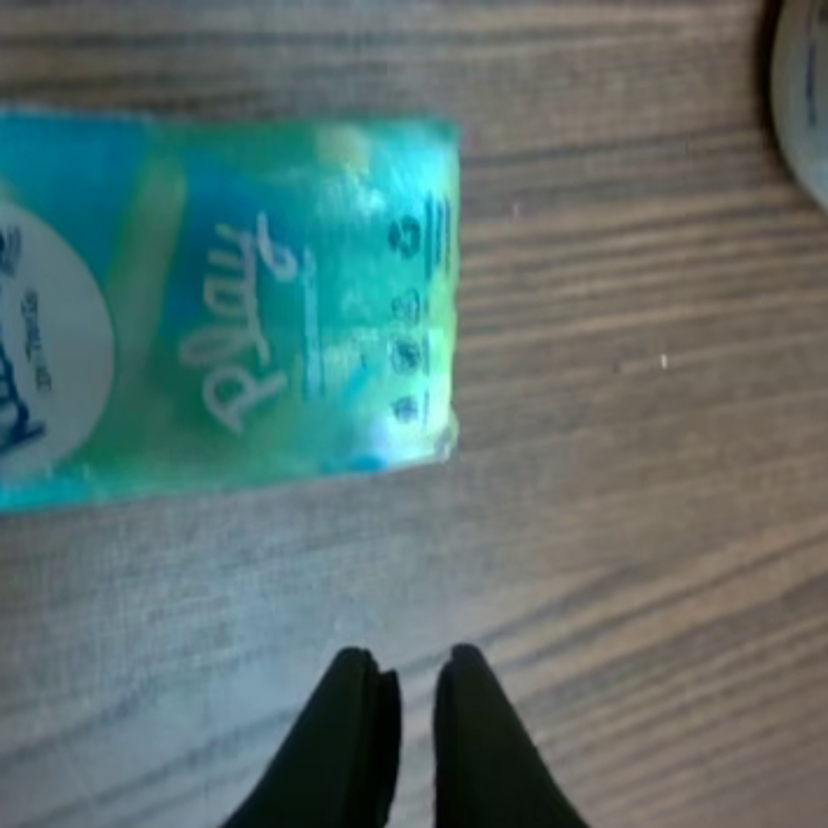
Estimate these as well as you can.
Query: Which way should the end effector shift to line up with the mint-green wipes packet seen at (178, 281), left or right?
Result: Left
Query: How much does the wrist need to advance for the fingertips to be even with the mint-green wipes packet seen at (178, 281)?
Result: 2.7 centimeters
